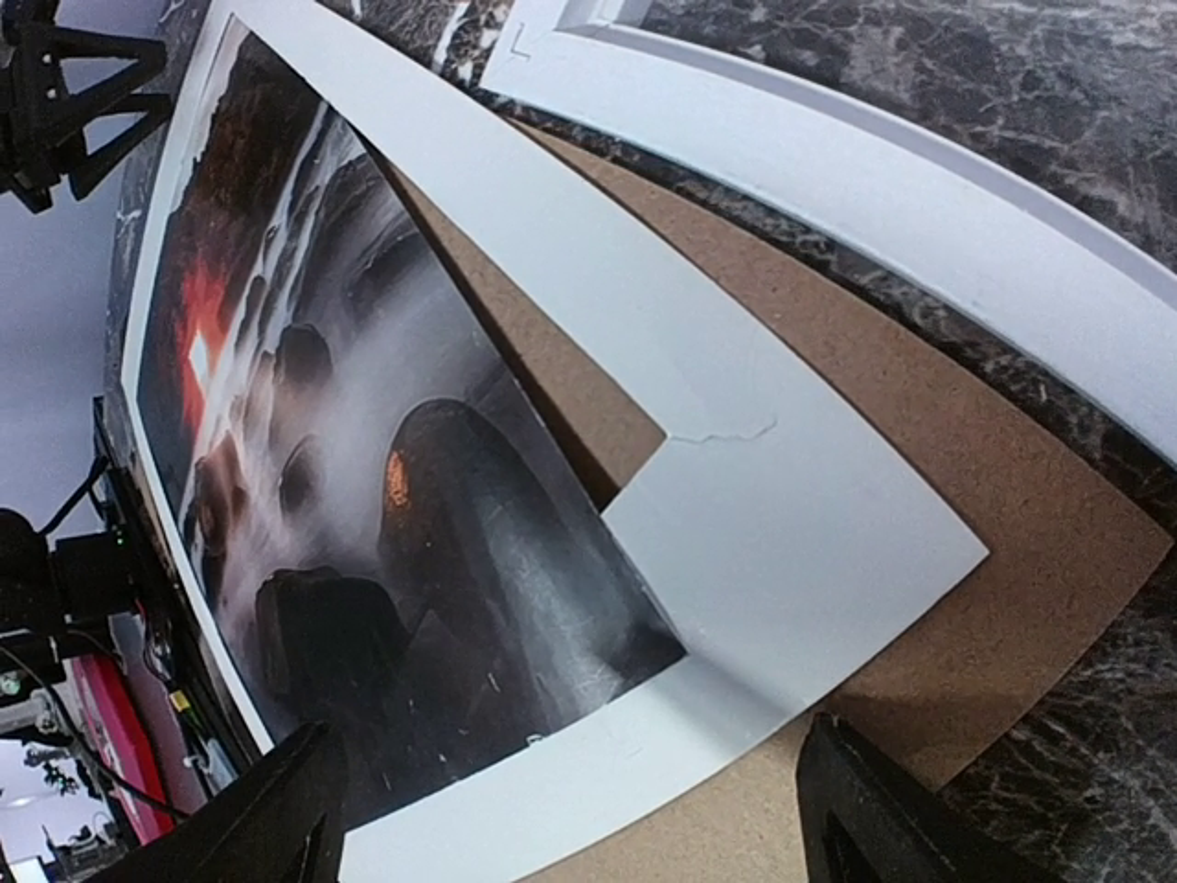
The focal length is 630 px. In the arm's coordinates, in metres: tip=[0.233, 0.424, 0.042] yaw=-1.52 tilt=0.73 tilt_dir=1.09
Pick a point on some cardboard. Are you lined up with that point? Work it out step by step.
Cardboard: at (1076, 550)
Going straight down, the gripper lands at: (659, 700)
Offset right in the image ~ 0.069 m
Offset up in the image ~ 0.039 m
Image right, in the arm's axes = (cos(yaw), sin(yaw)) = (cos(-1.52), sin(-1.52)) = (0.051, -0.999)
Image up, in the arm's axes = (-sin(yaw), cos(yaw)) = (0.999, 0.051)
Move = offset right * image right + offset up * image up = 0.069 * (0.051, -0.999) + 0.039 * (0.999, 0.051) = (0.042, -0.067) m
Target = tip + move = (0.233, 0.424) + (0.042, -0.067) = (0.275, 0.357) m
Length of the move = sqrt(0.042**2 + (-0.067)**2) = 0.079 m
Lined up (within 0.02 m)? 0.079 >= 0.02, so no
